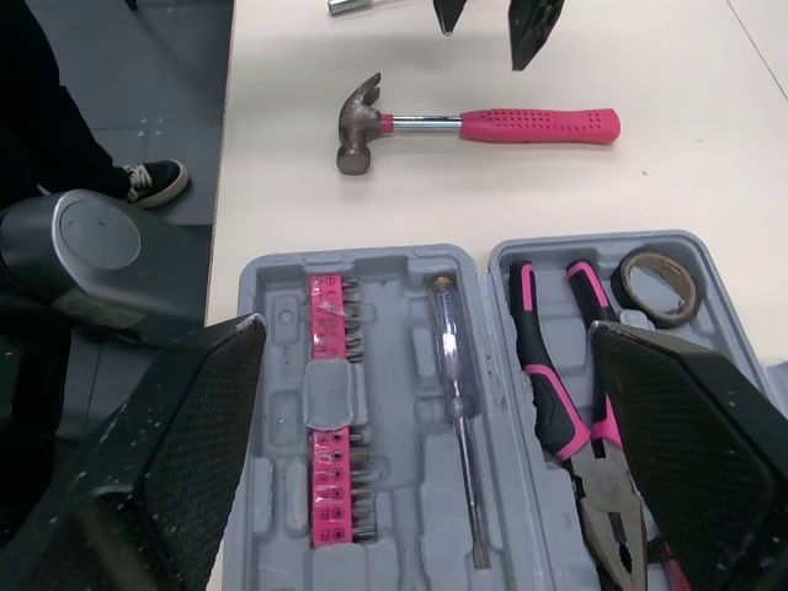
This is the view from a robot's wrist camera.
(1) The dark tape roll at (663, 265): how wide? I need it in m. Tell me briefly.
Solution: Looks like 0.045 meters.
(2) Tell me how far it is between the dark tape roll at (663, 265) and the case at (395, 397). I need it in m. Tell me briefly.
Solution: 0.163 meters or so.
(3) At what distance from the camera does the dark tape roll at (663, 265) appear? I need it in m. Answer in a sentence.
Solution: It's roughly 0.259 meters from the lens.
